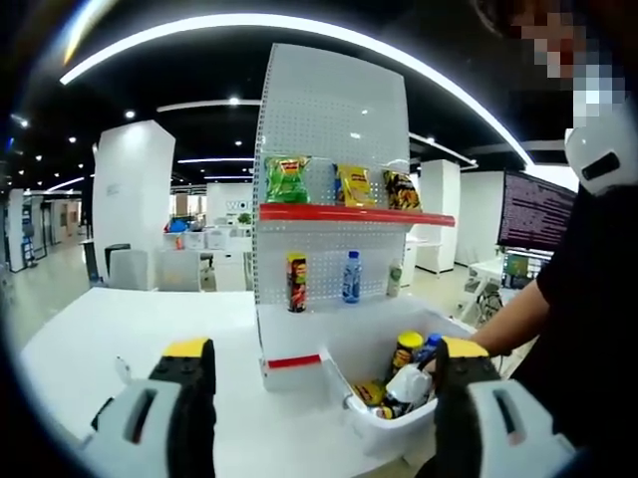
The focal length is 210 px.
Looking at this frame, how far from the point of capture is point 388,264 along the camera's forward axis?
962 millimetres

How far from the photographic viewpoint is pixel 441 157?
13.839 feet

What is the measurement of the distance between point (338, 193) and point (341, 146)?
0.214 m

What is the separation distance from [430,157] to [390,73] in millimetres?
4289

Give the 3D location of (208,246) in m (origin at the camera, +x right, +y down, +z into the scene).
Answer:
(-1.505, 0.065, 2.402)

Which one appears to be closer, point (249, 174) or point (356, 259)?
point (356, 259)

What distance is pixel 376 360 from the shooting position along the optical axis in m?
0.533

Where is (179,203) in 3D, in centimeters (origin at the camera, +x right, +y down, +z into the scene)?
(-411.0, -106.4, 480.3)

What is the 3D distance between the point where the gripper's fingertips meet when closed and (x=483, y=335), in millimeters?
428

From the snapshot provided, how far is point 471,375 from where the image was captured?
0.059 meters

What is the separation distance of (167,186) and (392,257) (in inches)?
133.38

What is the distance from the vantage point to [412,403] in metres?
0.325

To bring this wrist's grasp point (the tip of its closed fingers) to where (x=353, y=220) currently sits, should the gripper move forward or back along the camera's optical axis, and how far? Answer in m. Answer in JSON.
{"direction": "forward", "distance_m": 0.424}

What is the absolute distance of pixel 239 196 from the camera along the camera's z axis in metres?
5.878

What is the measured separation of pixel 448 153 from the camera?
3.931 metres

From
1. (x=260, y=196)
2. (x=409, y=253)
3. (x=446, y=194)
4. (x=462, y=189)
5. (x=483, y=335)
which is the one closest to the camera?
(x=483, y=335)

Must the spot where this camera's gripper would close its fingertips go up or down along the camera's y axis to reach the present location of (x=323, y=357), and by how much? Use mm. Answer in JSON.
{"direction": "down", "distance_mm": 199}

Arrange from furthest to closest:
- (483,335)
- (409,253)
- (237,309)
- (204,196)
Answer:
(204,196)
(409,253)
(237,309)
(483,335)

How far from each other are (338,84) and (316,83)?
104mm

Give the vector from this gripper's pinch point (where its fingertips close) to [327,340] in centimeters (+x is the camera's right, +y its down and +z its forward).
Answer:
(0.7, 19.8, 36.4)

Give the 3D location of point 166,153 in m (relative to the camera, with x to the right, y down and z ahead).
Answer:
(-2.518, -1.389, 2.396)

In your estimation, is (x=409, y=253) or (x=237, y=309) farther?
(x=409, y=253)

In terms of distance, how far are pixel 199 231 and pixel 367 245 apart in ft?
7.886

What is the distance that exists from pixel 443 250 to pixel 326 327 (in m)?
4.281

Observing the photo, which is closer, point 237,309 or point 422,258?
point 237,309

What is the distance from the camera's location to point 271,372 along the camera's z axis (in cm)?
47.9

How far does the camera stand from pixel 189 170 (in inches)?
194.46
